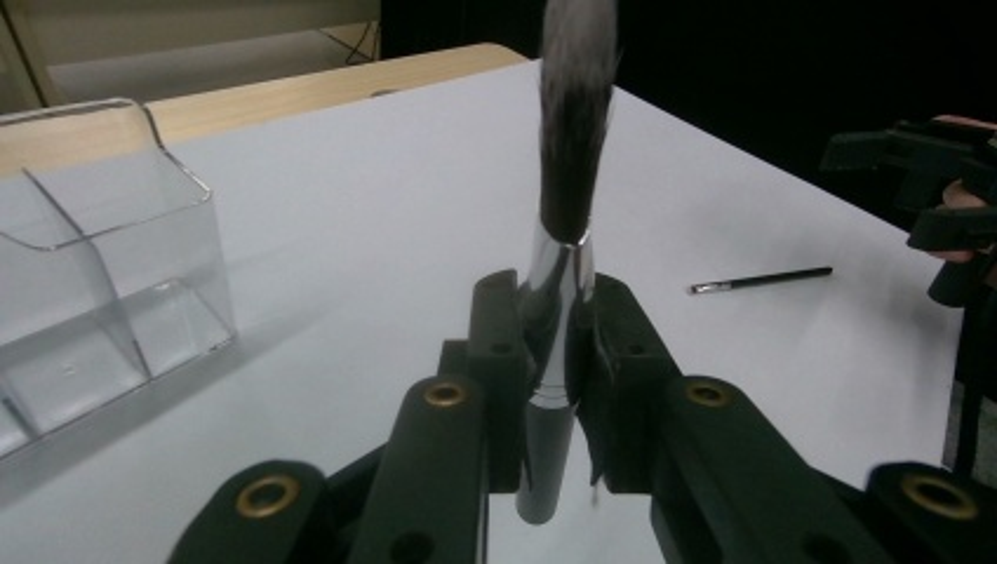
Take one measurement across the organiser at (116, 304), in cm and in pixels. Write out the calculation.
Physical size ≈ 12.2 cm
Edges: (117, 99), (117, 395)
Size in the image = 395 - 99 = 296 px
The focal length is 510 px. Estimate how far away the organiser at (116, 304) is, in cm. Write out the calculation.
Distance = focal length * physical size / size in the image = 510 * 12.2 / 296 = 21.0 cm
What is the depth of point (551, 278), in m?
0.079
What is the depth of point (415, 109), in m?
0.469
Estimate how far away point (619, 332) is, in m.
0.083
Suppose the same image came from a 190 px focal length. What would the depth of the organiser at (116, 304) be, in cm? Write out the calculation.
Distance = focal length * physical size / size in the image = 190 * 12.2 / 296 = 7.8 cm
